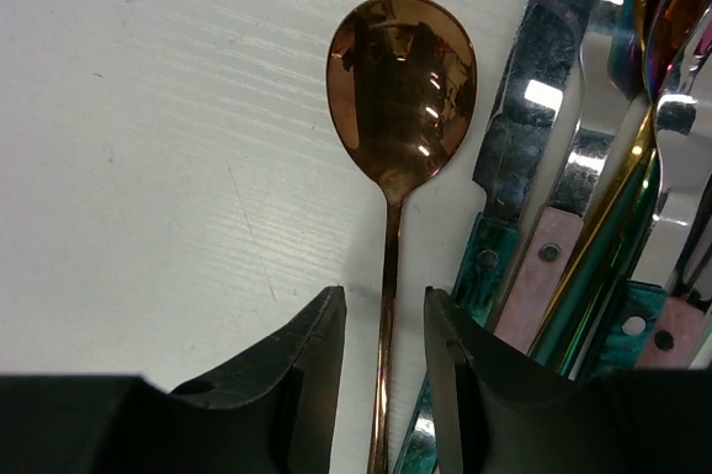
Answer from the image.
What's the fingertip-to-target distance if the target is the shiny copper round-bowled spoon located at (402, 72)?
2.6 inches
What's the fingertip-to-target distance if the target is the teal handle located at (494, 238)?
1.5 inches
